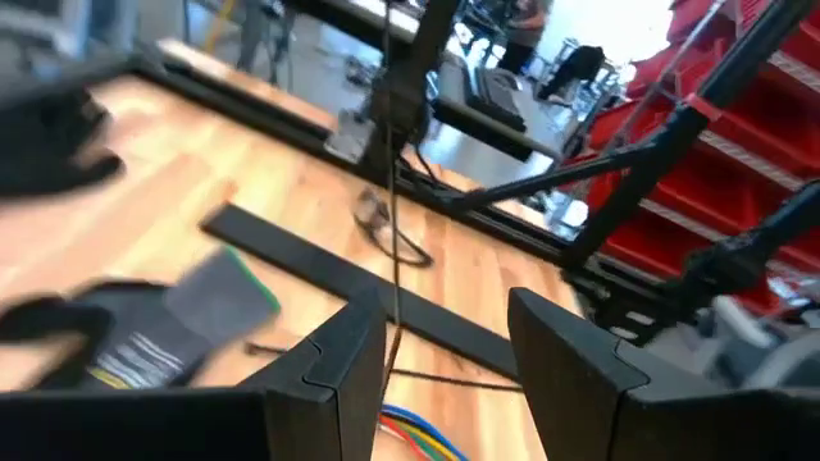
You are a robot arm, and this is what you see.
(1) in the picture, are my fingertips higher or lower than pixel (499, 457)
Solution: Higher.
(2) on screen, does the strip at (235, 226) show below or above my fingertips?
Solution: Above.
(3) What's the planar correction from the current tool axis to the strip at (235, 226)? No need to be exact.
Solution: Left by 20 cm; down by 8 cm.
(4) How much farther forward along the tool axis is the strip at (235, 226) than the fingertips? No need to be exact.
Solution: 32 cm.
